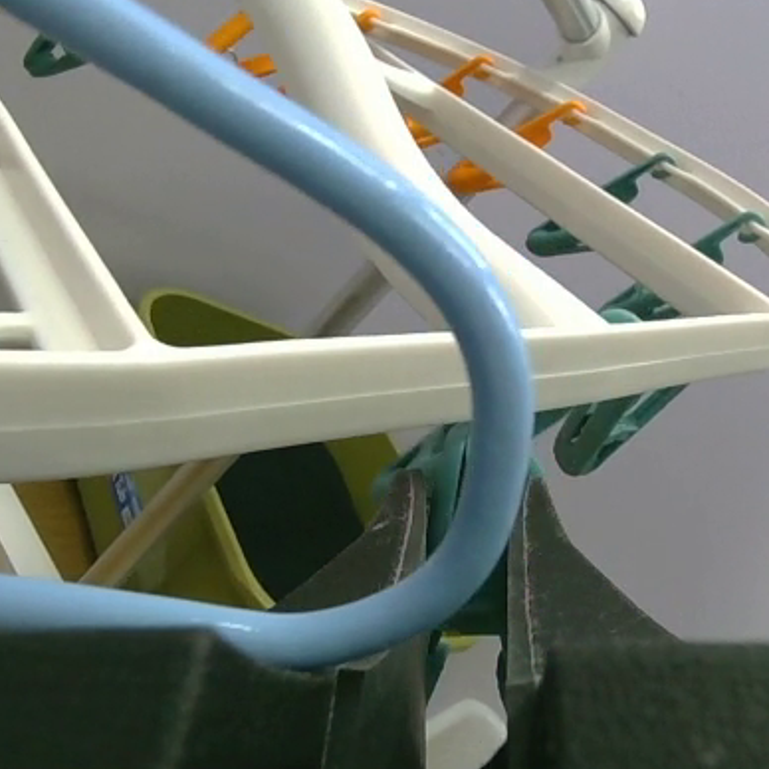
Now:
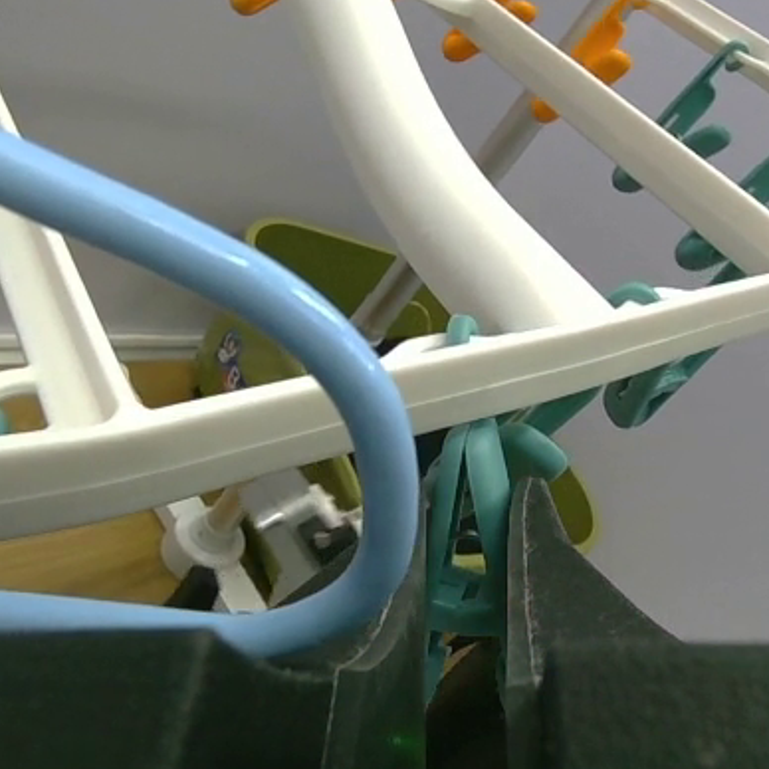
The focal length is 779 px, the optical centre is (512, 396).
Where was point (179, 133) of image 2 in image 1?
[80, 195]
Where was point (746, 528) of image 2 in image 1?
hidden
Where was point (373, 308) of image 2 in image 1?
hidden
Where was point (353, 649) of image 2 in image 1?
on the gripper
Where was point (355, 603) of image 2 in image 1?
on the gripper
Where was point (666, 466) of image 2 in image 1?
hidden
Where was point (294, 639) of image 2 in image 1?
on the gripper
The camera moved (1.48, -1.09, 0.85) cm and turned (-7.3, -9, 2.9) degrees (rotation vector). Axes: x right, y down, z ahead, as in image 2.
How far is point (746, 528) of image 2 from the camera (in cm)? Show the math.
Match in image 1: hidden, so can't triangulate
Depth by eye ≈ 73.9 cm
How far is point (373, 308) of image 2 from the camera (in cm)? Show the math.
Match in image 1: hidden, so can't triangulate
Depth by eye ≈ 48.2 cm
